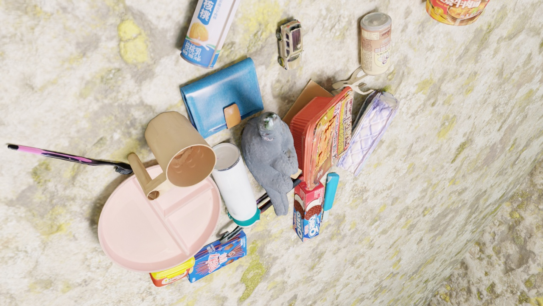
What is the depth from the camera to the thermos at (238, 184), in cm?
80.4
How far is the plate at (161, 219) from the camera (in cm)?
72.6
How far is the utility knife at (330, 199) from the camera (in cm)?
109.2
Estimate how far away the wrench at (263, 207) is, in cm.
92.0
